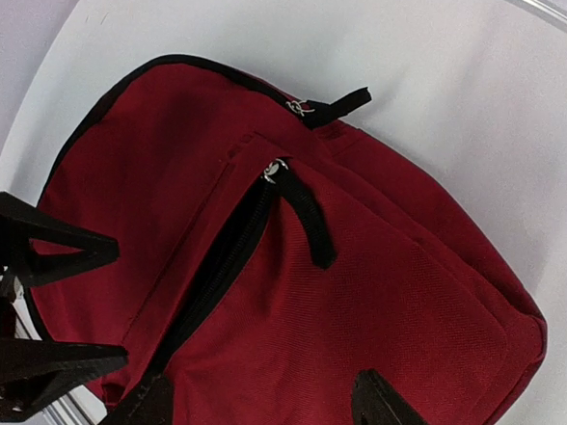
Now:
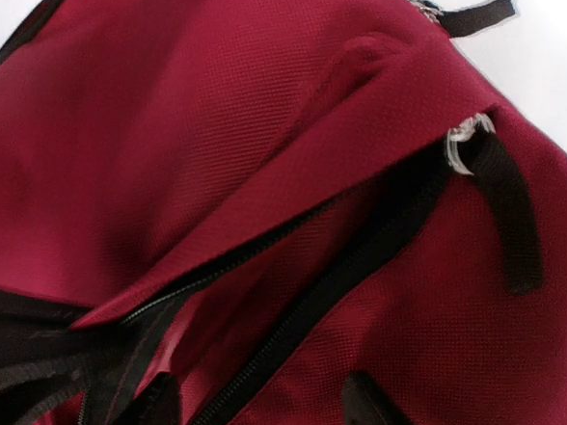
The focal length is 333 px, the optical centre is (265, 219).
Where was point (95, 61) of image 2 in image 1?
[143, 139]
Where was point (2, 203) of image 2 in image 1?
[90, 211]
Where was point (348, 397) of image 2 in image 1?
on the gripper
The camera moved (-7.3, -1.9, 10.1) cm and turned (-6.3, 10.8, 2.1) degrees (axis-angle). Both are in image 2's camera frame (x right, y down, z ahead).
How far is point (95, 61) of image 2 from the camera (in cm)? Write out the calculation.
Same point in image 1: (143, 139)
Lens distortion: too large to triangulate
Depth by eye ~ 11.1 cm
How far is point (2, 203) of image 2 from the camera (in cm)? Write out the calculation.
Same point in image 1: (90, 211)
Lens distortion: too large to triangulate
Depth by eye ~ 11.5 cm
